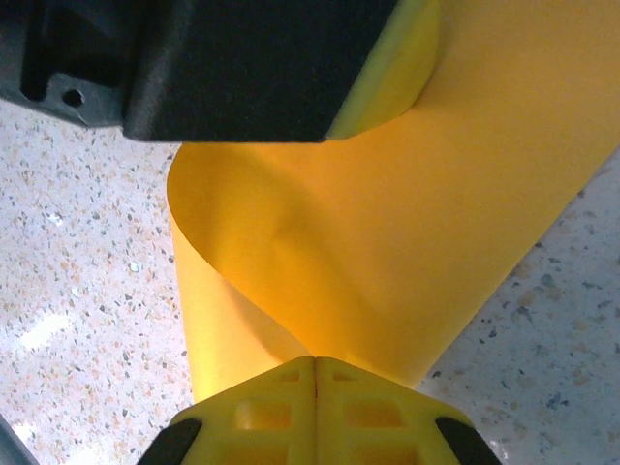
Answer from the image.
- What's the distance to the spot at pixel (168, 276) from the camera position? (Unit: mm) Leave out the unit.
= 145
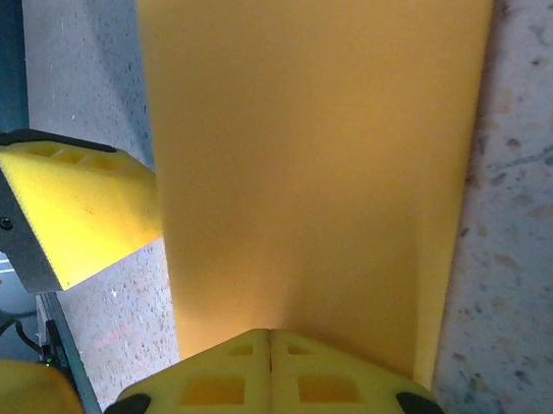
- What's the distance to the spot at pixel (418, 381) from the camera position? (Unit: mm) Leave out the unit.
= 70
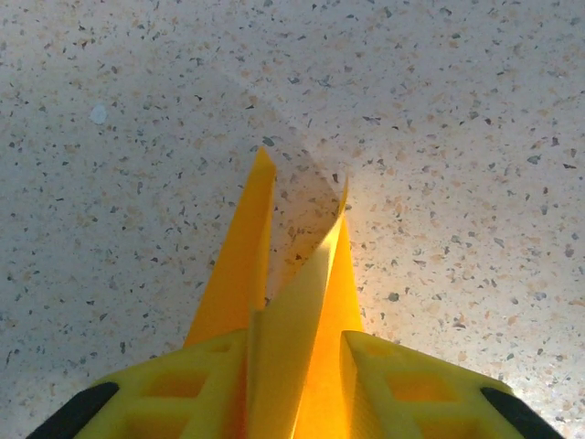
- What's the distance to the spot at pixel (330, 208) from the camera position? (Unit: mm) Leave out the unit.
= 133
